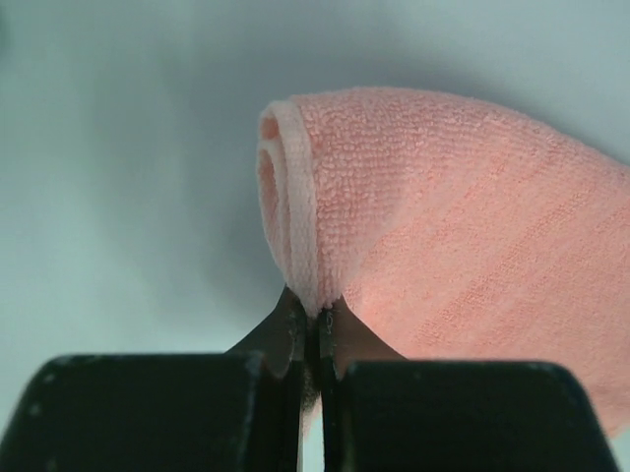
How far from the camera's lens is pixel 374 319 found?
0.194m

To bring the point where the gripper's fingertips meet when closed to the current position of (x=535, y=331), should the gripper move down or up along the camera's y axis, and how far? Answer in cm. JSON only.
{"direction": "down", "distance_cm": 3.9}

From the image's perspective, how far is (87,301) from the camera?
23.0 centimetres

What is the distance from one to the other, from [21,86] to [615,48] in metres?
0.292

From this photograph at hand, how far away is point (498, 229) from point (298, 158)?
12.2 centimetres

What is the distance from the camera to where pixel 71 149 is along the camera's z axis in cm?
19.4

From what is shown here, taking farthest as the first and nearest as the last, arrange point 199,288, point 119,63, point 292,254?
point 199,288, point 119,63, point 292,254

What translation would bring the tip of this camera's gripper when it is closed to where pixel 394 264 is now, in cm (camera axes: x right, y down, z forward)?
(4.0, -0.4, 3.3)

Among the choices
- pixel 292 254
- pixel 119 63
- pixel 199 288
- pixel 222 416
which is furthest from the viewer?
pixel 199 288

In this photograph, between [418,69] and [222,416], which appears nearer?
[222,416]

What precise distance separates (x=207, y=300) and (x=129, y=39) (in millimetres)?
144

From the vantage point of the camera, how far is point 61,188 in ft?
0.660

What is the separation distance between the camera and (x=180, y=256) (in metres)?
0.222

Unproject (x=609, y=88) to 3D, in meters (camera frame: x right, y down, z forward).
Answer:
(0.160, -0.078, 0.206)

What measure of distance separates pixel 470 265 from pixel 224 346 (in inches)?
6.30

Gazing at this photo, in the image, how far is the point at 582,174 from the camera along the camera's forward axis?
19.1 centimetres

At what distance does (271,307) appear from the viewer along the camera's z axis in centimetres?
24.3

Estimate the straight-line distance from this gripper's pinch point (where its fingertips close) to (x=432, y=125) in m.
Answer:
0.079

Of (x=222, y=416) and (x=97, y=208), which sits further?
(x=97, y=208)

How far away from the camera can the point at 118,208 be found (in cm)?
20.7

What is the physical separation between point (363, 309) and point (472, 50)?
139 mm

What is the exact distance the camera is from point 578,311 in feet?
0.721

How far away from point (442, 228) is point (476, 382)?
0.521ft

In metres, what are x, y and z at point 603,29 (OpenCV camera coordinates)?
(0.147, -0.102, 0.194)

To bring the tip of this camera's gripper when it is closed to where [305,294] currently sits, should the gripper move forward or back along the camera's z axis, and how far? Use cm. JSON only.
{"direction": "back", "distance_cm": 3.3}

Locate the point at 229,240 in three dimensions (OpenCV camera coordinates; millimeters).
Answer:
(-47, 3, 220)

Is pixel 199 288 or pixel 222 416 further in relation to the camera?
pixel 199 288
